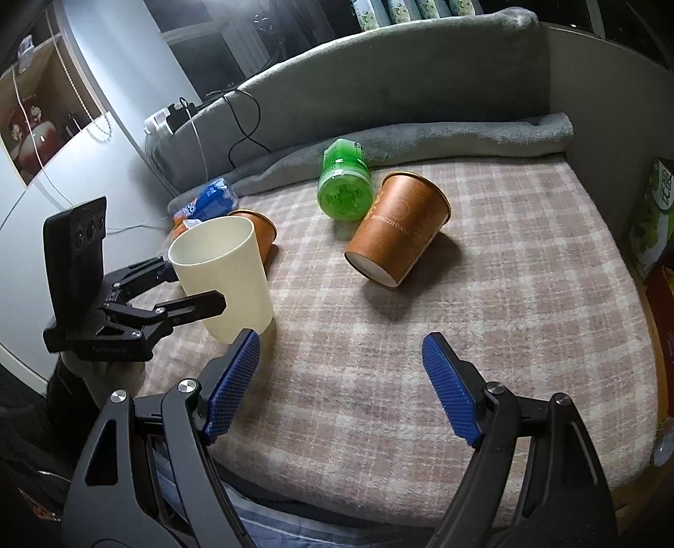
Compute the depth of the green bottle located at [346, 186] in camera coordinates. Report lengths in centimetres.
27.3 centimetres.
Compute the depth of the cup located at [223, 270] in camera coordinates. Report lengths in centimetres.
17.0 centimetres.
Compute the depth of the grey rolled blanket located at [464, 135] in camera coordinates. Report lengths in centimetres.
27.7 centimetres.
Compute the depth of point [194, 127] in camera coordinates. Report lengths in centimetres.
40.9 centimetres.
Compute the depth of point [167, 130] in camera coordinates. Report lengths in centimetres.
42.4 centimetres.
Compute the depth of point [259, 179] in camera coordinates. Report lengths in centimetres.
43.8 centimetres.
